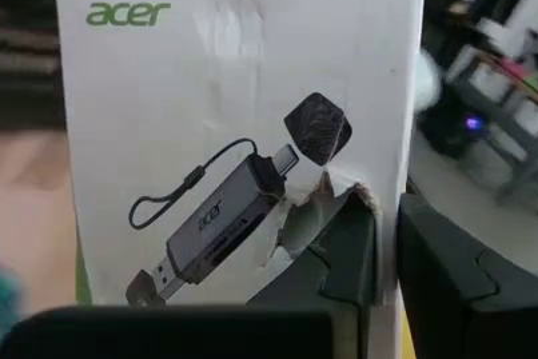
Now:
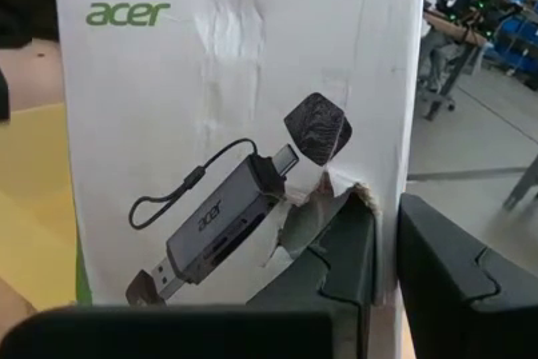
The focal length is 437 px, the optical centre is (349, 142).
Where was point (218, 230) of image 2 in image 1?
moved
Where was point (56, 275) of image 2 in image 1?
hidden
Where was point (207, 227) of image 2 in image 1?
moved
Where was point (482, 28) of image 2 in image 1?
out of view
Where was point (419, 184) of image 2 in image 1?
hidden
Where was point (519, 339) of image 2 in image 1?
on the gripper
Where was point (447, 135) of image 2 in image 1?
out of view
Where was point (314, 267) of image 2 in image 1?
on the gripper
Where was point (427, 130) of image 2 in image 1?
out of view
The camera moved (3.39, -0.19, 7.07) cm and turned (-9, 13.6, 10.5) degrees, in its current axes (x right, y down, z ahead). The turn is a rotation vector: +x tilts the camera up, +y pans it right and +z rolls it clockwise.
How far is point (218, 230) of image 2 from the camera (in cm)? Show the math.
In image 1: it moved, so can't triangulate
Depth by eye ≈ 10.1 cm
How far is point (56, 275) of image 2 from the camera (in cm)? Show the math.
In image 1: hidden, so can't triangulate
Depth by eye ≈ 22.8 cm
